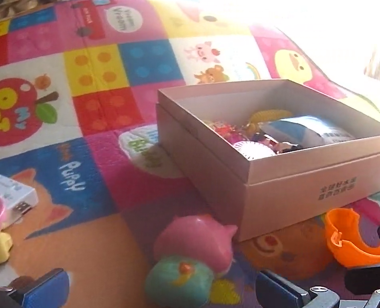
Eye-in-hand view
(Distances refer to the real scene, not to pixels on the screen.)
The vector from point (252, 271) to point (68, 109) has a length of 375 millimeters.
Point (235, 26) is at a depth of 628 millimeters.
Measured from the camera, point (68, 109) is 441 millimeters away.
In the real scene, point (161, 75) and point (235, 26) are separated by 239 millimeters, point to point.
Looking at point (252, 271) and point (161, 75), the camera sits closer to point (252, 271).
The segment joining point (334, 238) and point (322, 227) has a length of 50 millimeters.
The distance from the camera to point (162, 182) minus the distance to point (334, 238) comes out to 107 millimeters.
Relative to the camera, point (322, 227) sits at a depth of 233 millimeters.
